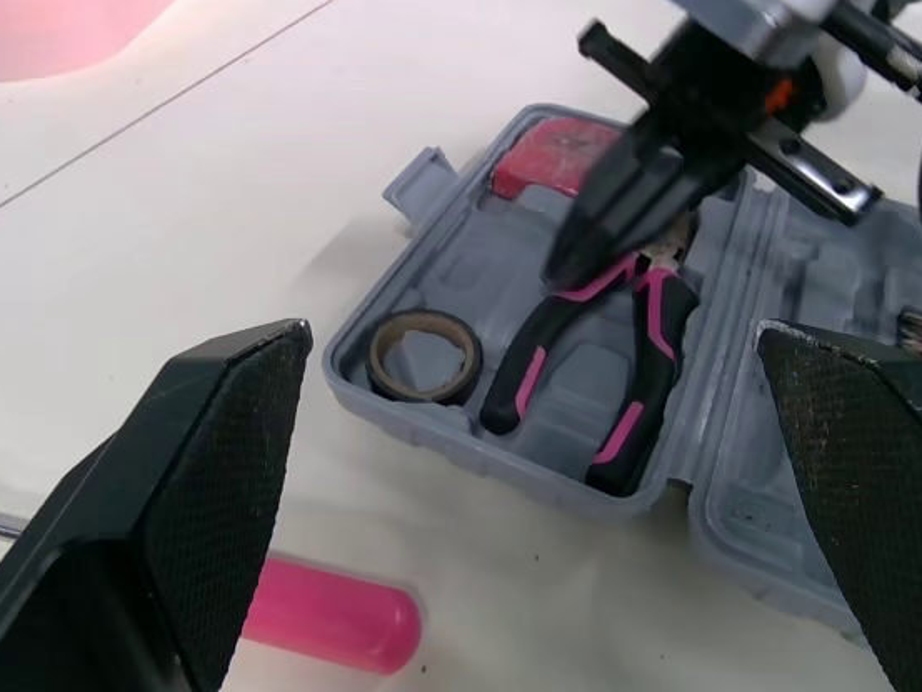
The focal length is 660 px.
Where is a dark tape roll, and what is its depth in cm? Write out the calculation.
Location: (422, 320)
Edges: (369, 351), (482, 360)
Size in the image = √((482 − 369)² + (360 − 351)²) = 113 px
Physical size ≈ 4.1 cm
Depth = focal length × physical size ÷ size in the image = 660 × 4.1 ÷ 113 = 23.9 cm
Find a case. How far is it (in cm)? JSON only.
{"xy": [766, 259], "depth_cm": 27.4}
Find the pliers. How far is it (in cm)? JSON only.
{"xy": [666, 300], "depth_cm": 25.2}
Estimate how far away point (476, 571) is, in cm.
20.0
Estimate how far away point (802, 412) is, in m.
0.090
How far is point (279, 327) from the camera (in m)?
0.090
